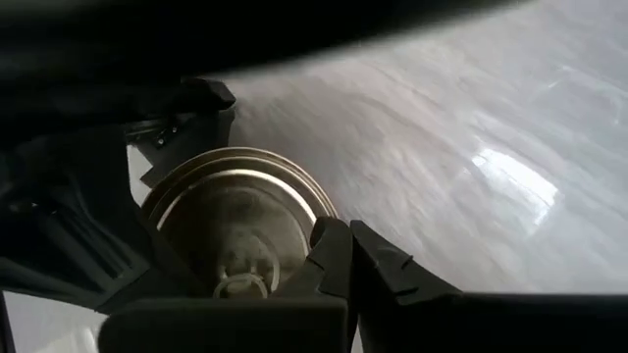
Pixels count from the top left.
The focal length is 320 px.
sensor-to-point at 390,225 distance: 14.9 centimeters
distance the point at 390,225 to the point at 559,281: 6.7 centimeters
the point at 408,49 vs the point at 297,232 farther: the point at 408,49
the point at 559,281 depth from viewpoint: 11.7 centimeters
